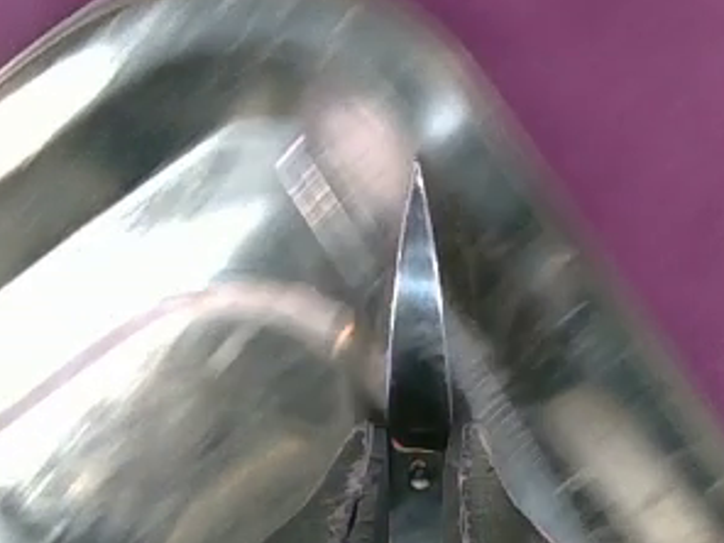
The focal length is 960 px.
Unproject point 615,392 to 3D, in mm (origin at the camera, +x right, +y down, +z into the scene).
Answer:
(41, 19, 149)

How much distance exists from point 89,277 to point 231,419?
0.099 ft

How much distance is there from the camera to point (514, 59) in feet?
0.427

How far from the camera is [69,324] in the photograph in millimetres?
142

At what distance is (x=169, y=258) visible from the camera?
5.45 inches

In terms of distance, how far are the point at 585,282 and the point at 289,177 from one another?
4.7 centimetres

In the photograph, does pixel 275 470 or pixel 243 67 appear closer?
pixel 243 67

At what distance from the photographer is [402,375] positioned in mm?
135

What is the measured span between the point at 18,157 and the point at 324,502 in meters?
0.062

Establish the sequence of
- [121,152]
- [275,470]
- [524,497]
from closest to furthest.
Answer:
[524,497], [121,152], [275,470]

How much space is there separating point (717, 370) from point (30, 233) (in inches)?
4.21

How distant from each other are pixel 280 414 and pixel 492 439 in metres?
0.034

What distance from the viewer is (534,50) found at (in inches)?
5.11

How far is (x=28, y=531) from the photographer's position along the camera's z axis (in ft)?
0.513

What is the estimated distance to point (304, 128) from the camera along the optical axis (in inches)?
5.10

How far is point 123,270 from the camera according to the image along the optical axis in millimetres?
139

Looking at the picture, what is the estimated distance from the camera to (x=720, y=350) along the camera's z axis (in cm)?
15.0

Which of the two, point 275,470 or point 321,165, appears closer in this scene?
point 321,165

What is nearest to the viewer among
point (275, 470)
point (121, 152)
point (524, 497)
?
point (524, 497)

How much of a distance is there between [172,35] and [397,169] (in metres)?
0.034

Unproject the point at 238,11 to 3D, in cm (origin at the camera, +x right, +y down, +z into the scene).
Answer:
(-1.5, -3.3, 12.4)

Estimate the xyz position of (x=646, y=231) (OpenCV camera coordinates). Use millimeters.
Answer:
(43, -6, 142)
